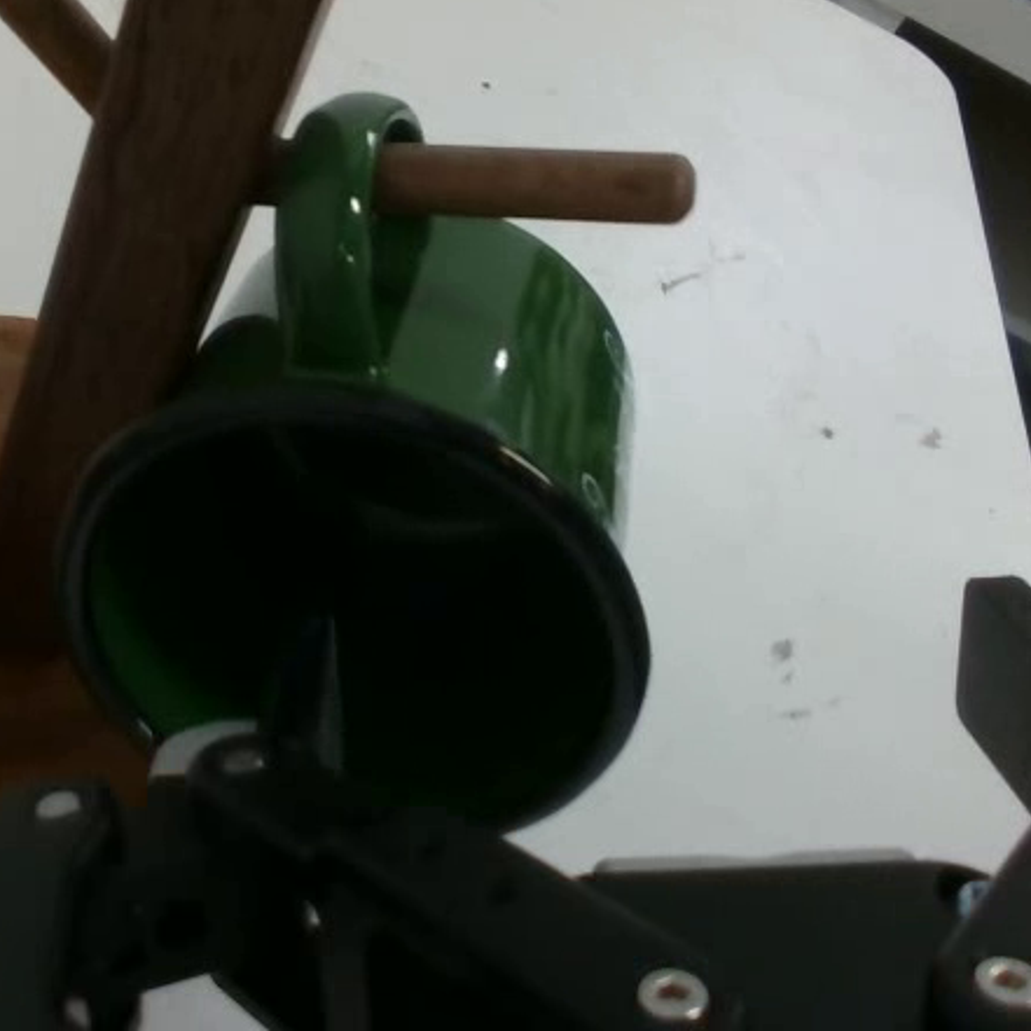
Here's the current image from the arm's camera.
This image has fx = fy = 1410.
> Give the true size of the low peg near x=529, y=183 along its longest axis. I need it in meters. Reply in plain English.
around 0.04 m
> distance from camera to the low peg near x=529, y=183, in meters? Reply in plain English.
Its depth is about 0.19 m.
